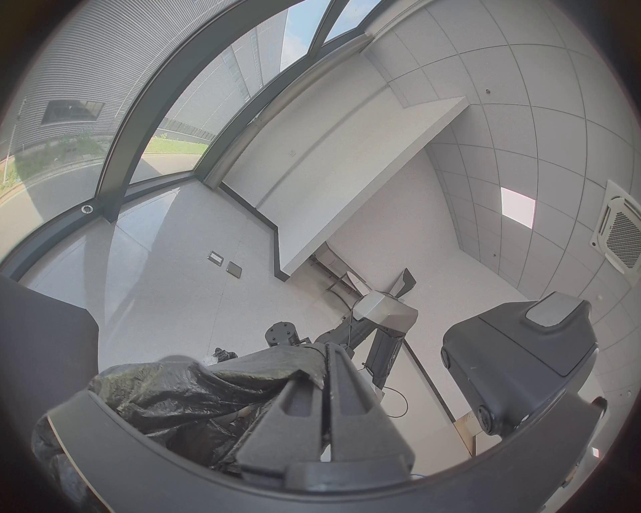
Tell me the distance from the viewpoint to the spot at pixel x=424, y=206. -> 2.995 meters.
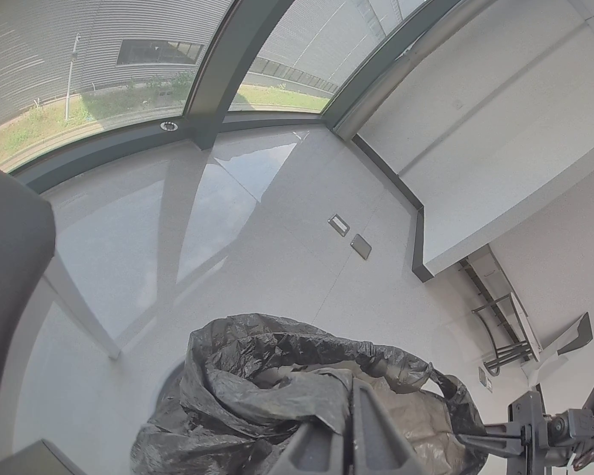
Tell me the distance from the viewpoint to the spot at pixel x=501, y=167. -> 1.264 meters.
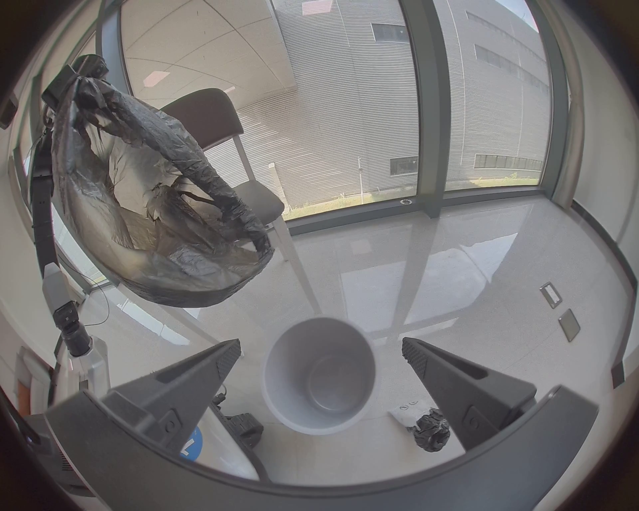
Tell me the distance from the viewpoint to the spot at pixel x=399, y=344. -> 0.477 meters.
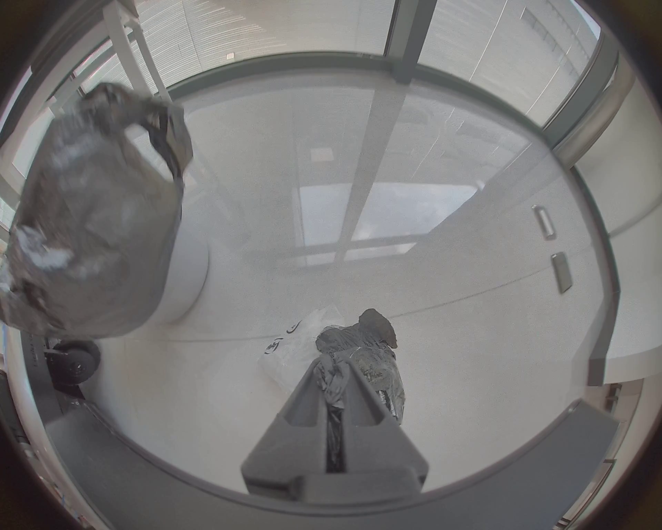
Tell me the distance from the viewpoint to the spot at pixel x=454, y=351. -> 0.222 meters.
